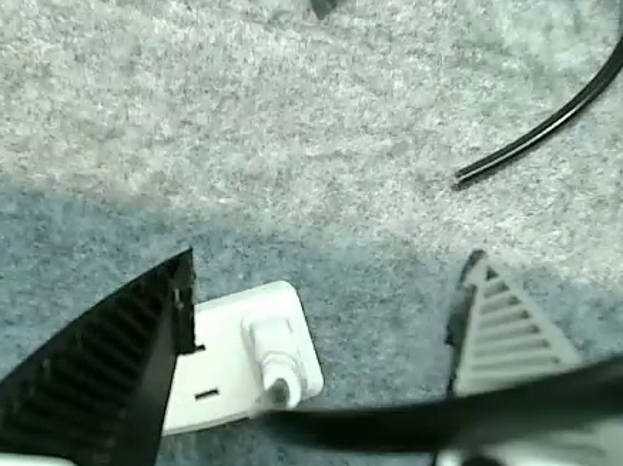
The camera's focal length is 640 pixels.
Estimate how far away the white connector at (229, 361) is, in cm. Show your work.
Physical size ~ 3.4 cm
Edge pixels: (211, 299), (246, 417)
Size in the image = sqrt((246 - 211)**2 + (417 - 299)**2) = 123 px
Depth = focal length * physical size / size in the image = 640 * 3.4 / 123 = 17.7 cm
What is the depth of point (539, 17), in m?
0.176
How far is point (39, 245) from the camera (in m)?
0.180
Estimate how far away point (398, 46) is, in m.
0.174
